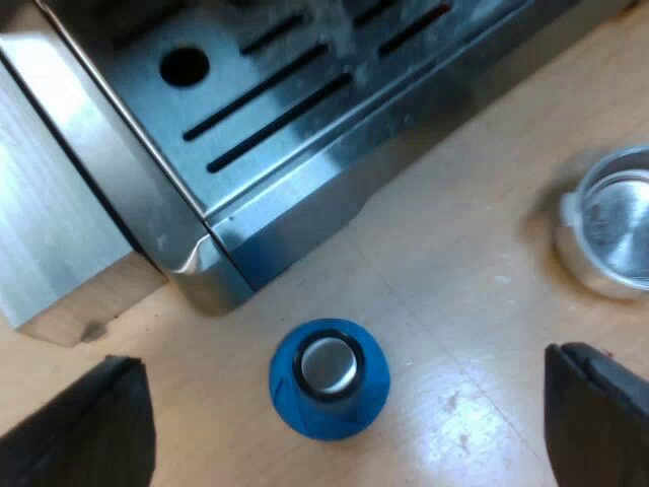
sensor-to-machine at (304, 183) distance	23 cm
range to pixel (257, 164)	23 cm
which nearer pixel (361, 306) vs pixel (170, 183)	pixel (170, 183)
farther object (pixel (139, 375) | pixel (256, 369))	pixel (256, 369)
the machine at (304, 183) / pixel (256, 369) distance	9 cm
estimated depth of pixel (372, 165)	24 cm
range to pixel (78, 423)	9 cm
